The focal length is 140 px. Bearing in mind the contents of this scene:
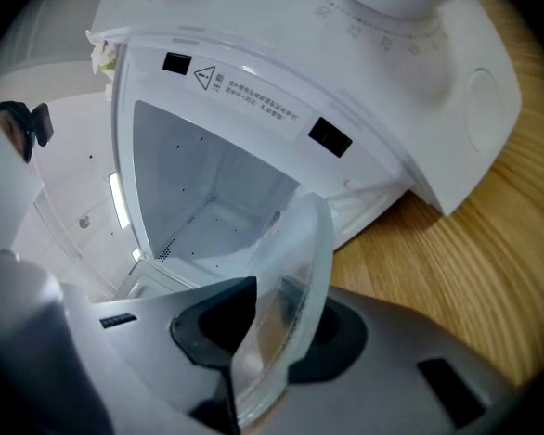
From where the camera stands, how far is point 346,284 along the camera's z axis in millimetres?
108

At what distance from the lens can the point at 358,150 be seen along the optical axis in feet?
0.210

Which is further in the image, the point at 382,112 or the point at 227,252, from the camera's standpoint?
the point at 227,252

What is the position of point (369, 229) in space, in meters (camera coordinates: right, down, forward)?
(0.088, 0.012, 0.111)

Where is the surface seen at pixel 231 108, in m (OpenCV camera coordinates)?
(-0.022, -0.058, 0.061)

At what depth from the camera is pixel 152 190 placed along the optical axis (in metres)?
0.142

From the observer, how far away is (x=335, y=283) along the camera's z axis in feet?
0.394

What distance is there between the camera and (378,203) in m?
0.081

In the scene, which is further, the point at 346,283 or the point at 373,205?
the point at 346,283

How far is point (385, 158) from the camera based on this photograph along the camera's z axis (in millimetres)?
62

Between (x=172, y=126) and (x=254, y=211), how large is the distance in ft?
1.074

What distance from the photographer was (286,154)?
2.90 inches

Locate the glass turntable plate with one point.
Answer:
[300, 256]

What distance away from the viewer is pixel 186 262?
10.30 inches

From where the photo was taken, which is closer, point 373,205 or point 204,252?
point 373,205

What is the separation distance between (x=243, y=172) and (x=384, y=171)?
0.331 metres

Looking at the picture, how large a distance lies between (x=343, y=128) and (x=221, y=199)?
40.4 cm
